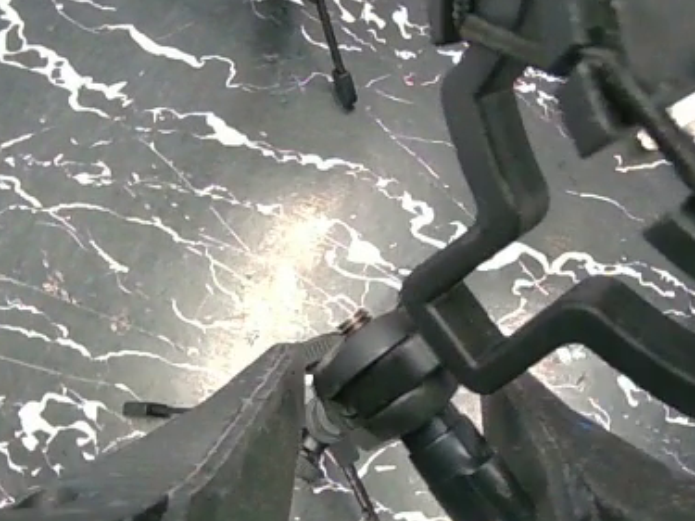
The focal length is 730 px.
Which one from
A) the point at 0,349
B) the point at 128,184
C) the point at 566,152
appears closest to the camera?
the point at 0,349

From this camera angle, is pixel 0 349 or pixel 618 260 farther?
pixel 618 260

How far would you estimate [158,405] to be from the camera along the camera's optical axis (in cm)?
11.3

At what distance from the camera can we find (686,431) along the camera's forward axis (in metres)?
0.095

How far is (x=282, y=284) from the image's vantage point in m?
0.424

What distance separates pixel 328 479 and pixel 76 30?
0.306 meters

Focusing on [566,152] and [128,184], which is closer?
[128,184]

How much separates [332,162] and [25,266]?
18.4cm

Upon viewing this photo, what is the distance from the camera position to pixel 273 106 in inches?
17.73

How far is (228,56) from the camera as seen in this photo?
45.6cm

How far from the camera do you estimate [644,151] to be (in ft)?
1.526

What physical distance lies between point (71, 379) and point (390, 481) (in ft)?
0.599

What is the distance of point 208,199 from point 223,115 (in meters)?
0.054

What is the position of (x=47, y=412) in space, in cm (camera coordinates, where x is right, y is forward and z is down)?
(-16.0, 39.7, 8.1)

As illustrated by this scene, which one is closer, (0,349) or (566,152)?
(0,349)

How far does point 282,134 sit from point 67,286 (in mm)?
151

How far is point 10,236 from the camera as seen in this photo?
41.8cm

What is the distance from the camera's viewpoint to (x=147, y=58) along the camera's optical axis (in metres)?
0.451

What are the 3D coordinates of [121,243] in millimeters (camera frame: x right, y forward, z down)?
(-127, 422, -9)

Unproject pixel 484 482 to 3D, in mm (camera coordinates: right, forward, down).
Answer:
(22, 116, 36)

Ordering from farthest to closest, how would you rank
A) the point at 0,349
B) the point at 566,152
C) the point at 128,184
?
the point at 566,152 → the point at 128,184 → the point at 0,349

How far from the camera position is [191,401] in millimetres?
132

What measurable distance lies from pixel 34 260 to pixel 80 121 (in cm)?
8.6
